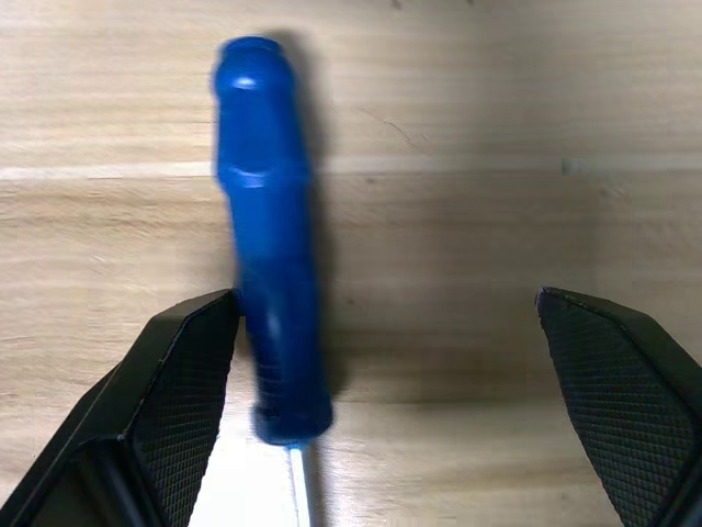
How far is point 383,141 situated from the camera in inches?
4.30

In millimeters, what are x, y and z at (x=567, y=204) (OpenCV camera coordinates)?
(56, -16, 110)

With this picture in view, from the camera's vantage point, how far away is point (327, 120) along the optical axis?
0.356 ft

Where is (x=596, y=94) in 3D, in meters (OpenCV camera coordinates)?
(0.065, -0.045, 0.112)

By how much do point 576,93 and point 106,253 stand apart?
5.00 inches

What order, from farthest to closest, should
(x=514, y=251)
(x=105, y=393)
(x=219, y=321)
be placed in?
(x=514, y=251) → (x=219, y=321) → (x=105, y=393)

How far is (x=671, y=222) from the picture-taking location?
0.111m

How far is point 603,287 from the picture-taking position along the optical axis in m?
0.109

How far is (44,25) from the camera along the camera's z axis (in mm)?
108

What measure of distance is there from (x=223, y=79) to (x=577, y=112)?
0.089m

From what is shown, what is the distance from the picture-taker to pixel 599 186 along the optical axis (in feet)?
0.365

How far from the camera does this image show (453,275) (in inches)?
4.25

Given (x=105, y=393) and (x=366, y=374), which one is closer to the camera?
(x=105, y=393)

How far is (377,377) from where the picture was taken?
10.6 centimetres

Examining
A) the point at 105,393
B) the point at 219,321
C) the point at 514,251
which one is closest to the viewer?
the point at 105,393

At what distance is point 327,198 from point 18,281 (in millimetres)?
79

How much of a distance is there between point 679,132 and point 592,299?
0.204 ft

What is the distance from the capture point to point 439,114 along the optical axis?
0.110 meters

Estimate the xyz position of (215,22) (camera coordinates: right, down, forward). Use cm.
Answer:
(-3.3, -6.2, 10.8)

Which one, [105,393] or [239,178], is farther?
[239,178]

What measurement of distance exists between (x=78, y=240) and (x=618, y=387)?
0.120 meters

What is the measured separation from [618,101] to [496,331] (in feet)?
0.227
